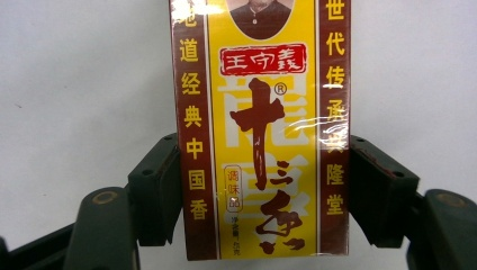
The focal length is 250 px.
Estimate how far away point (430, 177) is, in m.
0.108
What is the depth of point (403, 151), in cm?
10.7
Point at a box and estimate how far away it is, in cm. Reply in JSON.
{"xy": [260, 50], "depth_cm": 7.2}
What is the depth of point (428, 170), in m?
0.108
